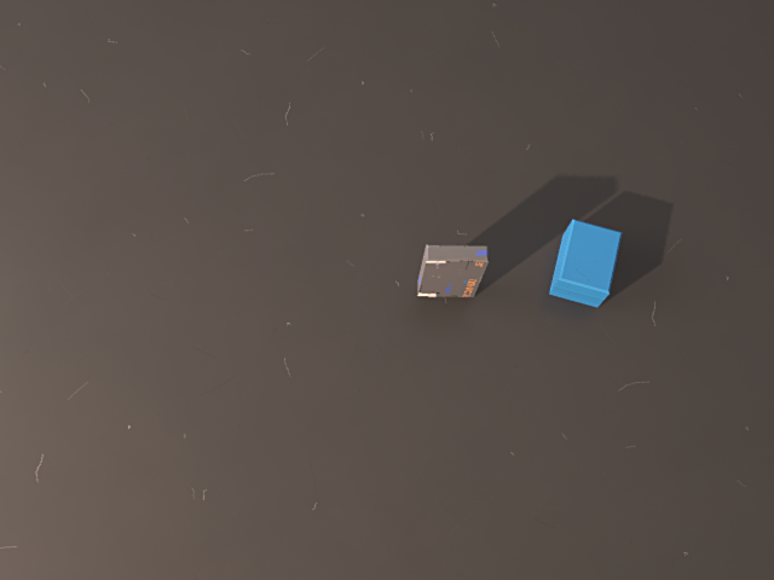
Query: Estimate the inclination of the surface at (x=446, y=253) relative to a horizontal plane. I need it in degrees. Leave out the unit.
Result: 2
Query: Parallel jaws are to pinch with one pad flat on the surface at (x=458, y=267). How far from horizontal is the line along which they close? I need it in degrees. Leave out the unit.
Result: 0
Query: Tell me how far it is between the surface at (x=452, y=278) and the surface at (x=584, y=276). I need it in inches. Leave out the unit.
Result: 2.7
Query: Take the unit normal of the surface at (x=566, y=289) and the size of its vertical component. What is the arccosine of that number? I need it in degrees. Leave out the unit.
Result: 90
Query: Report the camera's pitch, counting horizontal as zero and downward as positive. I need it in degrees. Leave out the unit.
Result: 72
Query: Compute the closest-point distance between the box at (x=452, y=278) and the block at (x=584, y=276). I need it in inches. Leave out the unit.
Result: 1.6
